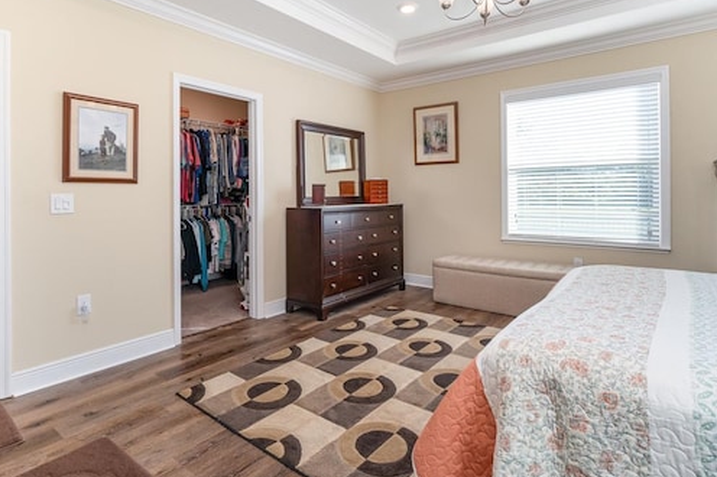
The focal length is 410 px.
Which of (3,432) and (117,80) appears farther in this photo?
(117,80)

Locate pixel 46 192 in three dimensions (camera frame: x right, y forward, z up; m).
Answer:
(-1.94, 2.45, 0.29)

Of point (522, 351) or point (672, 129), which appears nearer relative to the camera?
point (522, 351)

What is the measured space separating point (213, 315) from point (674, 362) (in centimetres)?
360

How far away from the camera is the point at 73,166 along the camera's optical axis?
2538 mm

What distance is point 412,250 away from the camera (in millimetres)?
5137

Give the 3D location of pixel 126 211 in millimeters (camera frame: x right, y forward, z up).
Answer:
(-1662, 2839, 196)

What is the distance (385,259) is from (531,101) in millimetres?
2269

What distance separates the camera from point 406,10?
349cm

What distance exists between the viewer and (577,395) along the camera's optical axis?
47.0 inches

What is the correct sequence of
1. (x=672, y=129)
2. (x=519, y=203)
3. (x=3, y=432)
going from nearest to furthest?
(x=3, y=432), (x=672, y=129), (x=519, y=203)

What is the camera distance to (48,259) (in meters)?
2.47

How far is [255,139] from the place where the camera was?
3708mm

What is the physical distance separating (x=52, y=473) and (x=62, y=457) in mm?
110

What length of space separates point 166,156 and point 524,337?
2786 mm

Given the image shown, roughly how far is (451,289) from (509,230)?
920mm

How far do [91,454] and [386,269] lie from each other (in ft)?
10.7

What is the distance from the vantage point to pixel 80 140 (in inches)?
101

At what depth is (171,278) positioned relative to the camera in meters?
3.13

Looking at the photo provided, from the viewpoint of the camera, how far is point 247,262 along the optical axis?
4113 mm

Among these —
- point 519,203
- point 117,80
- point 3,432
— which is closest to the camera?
point 3,432

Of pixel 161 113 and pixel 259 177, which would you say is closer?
pixel 161 113

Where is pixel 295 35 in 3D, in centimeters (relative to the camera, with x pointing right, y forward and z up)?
(-57, 351, 182)
